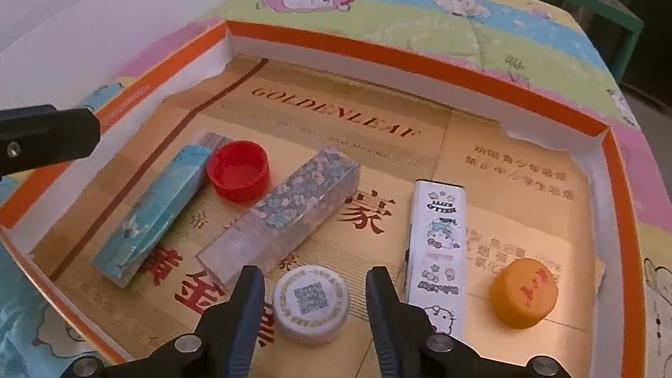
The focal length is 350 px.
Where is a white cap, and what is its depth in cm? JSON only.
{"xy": [309, 297], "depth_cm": 12.7}
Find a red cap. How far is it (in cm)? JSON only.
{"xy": [236, 168], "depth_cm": 17.6}
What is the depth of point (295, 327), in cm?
11.9
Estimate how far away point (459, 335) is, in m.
0.115
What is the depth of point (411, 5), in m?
0.377
